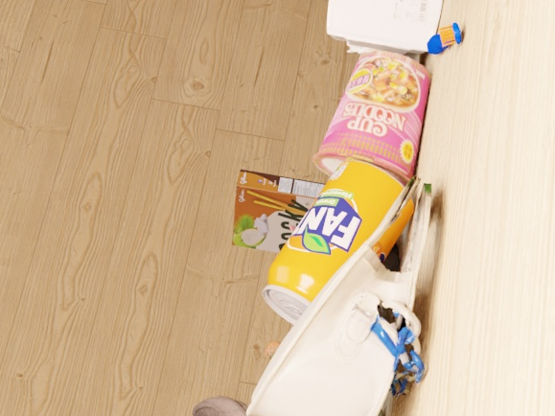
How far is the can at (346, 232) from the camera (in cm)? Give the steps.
Opposite edges: (390, 173), (286, 320)
Real size ≈ 15.5 cm
Size in the image = sqrt((390 - 286)^2 + (320 - 173)^2) = 180 px
Focal length ≈ 880 px
Depth = focal length * real size / size in the image = 880 * 15.5 / 180 = 75.8 cm
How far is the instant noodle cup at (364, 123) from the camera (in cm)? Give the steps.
Opposite edges: (384, 51), (364, 161)
Real size ≈ 10.4 cm
Size in the image = sqrt((384 - 364)^2 + (161 - 51)^2) = 112 px
Depth = focal length * real size / size in the image = 880 * 10.4 / 112 = 81.7 cm
